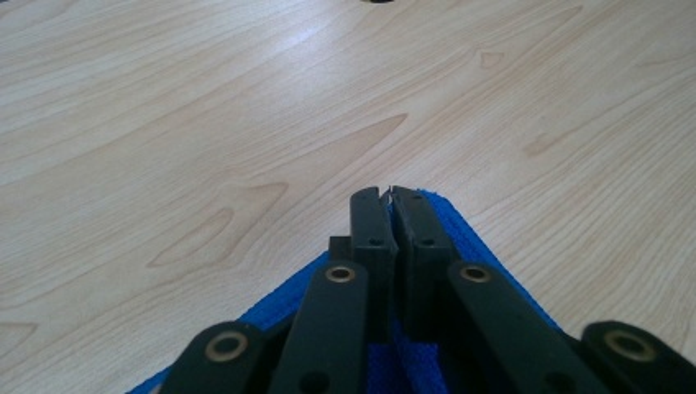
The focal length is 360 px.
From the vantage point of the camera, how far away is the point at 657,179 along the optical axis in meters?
0.177

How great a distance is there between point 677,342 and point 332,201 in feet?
0.478

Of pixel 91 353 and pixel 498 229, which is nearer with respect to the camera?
pixel 91 353

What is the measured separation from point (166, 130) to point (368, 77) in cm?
10.5

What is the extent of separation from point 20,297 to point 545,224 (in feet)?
0.678

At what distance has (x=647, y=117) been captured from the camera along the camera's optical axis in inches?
7.82

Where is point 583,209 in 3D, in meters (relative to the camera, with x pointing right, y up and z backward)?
(0.109, -0.006, -0.164)

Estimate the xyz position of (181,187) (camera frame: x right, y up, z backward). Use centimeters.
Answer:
(-7.1, 0.4, -15.0)

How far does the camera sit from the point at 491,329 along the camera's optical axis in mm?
57

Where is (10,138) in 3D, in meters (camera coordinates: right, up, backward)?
(-0.148, 0.026, -0.155)

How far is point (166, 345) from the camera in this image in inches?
4.75

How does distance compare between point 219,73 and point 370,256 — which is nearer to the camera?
point 370,256

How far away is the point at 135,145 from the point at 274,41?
9.4 centimetres

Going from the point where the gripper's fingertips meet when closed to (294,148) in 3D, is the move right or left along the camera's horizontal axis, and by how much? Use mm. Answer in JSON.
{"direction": "left", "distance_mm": 35}

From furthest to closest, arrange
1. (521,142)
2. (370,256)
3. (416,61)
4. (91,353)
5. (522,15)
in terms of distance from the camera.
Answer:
(522,15)
(416,61)
(521,142)
(91,353)
(370,256)

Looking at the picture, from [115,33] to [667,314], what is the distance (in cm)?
29.4

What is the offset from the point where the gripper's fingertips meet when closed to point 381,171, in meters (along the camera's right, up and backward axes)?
(0.006, 0.019, -0.050)

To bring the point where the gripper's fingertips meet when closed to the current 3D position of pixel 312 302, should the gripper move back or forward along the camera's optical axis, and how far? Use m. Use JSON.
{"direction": "back", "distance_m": 0.049}

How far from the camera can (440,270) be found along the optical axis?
0.262 ft

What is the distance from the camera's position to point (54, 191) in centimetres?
14.4

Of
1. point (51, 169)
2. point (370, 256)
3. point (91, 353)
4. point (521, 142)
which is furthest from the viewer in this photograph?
point (521, 142)

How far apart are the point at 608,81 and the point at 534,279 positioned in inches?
5.74

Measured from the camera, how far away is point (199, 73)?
0.184 m

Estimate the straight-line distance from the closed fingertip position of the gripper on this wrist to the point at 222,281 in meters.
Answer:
0.065

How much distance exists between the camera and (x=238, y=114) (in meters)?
0.173

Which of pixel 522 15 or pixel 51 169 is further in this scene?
pixel 522 15

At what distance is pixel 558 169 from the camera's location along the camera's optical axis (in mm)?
174
